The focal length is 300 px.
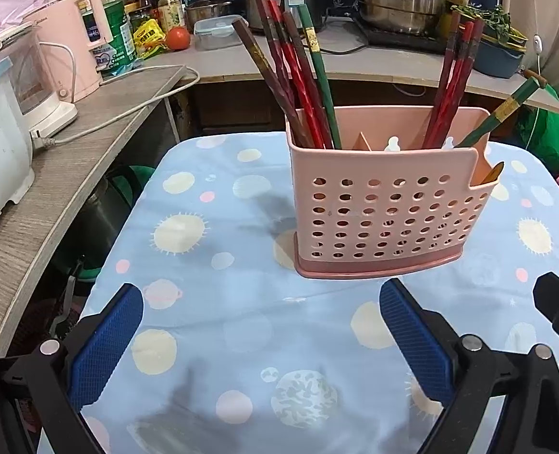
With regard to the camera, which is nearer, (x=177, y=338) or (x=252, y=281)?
(x=177, y=338)

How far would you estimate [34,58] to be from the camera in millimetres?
363

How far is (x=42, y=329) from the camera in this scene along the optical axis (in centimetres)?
43.3

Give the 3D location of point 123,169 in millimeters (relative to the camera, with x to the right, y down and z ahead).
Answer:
(-338, -120, 567)

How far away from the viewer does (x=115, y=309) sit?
0.084m

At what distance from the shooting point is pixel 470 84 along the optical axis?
525mm

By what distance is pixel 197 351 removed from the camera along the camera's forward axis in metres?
0.240

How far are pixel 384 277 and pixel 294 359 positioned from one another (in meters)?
0.118

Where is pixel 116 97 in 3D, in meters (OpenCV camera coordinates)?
(-0.314, -0.245, 0.468)

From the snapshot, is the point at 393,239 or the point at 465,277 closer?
the point at 393,239

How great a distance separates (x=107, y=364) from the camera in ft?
0.244

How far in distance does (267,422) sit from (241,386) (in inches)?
1.50

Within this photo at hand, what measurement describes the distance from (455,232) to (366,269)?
95 millimetres

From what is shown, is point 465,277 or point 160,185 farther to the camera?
point 160,185

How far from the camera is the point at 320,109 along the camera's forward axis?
21.0 centimetres

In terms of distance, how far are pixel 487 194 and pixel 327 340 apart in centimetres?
19.0

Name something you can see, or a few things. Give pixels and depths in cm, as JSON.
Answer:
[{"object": "wooden counter", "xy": [104, 115], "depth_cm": 41.9}, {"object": "pink perforated utensil holder", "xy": [388, 211], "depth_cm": 21.7}, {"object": "blue patterned tablecloth", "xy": [258, 341], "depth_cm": 24.5}]

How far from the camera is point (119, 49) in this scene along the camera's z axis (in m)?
0.575
